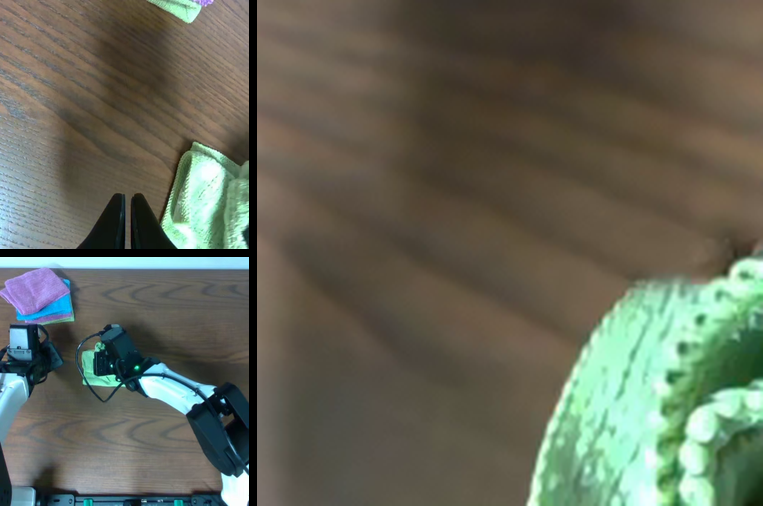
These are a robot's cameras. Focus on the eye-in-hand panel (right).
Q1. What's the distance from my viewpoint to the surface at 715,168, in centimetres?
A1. Approx. 16.6 centimetres.

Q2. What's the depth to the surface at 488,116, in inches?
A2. Approx. 8.0 inches.

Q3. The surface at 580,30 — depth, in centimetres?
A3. Approx. 19.4 centimetres.

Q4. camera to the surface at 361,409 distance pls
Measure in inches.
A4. Approx. 8.1 inches.

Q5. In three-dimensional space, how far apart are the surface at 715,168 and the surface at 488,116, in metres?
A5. Approx. 0.057 metres.

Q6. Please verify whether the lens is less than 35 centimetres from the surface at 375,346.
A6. Yep.

